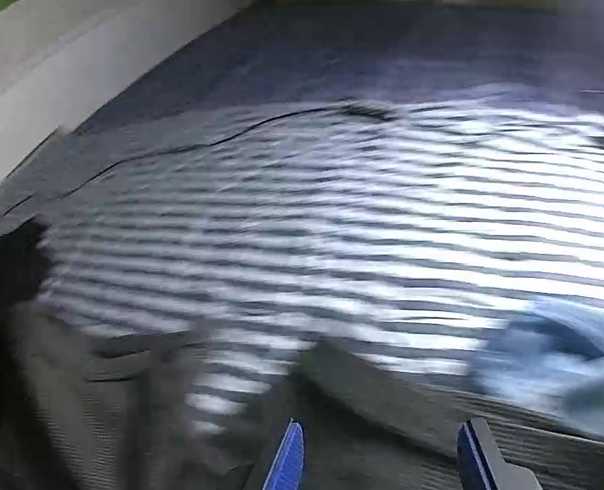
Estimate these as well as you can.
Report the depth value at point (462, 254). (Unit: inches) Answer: 13.5
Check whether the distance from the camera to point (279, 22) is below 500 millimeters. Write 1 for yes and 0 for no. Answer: 0
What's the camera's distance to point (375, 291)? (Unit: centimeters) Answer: 33.7
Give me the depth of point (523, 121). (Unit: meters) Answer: 0.463
